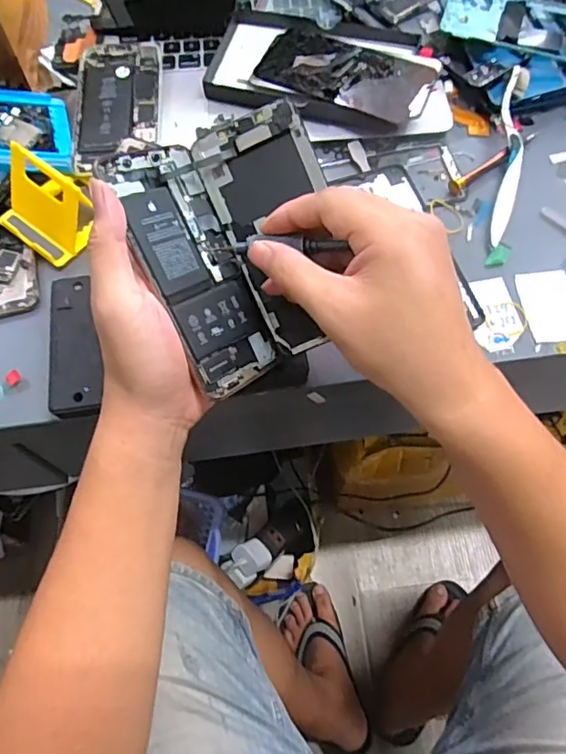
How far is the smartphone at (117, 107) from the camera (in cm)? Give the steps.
Edges: (96, 44), (90, 171)
Actual span across the view ≈ 11.3 cm
Span in pixels = √((96 − 90)² + (171 − 44)²) = 127 px
Focal length ≈ 550 px
Distance = focal length × actual span ÷ span in pixels = 550 × 11.3 ÷ 127 = 48.9 cm
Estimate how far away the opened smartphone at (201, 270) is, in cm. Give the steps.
Edges: (119, 151), (235, 393)
Actual span across the view ≈ 17.3 cm
Span in pixels = √((235 − 119)² + (393 − 151)²) = 268 px
Distance = focal length × actual span ÷ span in pixels = 550 × 17.3 ÷ 268 = 35.5 cm
